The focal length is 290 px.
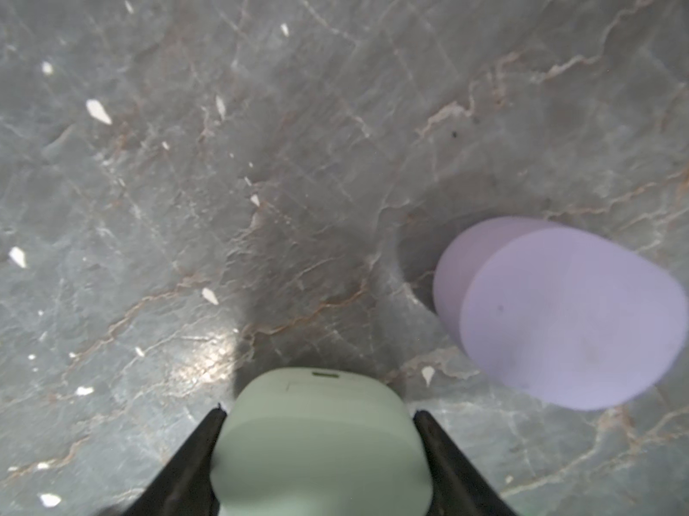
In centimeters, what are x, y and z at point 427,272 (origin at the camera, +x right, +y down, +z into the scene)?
(2.6, 0.5, 9.5)

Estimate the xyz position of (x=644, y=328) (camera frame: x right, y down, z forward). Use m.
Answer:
(0.072, 0.016, 0.077)

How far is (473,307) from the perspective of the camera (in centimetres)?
7.2

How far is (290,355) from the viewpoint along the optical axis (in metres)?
0.10

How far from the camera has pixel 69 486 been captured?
4.20 inches

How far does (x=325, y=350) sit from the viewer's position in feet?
0.33

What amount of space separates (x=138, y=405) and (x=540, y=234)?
0.442 feet

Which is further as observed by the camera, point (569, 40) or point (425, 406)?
point (425, 406)

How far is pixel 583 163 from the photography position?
3.54 inches

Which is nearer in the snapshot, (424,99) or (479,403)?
(424,99)

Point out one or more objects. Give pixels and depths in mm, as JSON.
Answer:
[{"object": "mint green charging case", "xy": [317, 450], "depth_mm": 72}, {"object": "lilac charging case", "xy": [560, 313], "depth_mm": 74}]

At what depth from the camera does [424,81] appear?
80 mm

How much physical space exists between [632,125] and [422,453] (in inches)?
4.03

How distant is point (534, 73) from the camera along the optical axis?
82 mm

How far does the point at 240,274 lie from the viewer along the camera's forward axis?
0.294 ft

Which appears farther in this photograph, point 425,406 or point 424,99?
point 425,406

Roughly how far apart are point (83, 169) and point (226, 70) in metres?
0.05

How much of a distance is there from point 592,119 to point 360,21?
69 mm
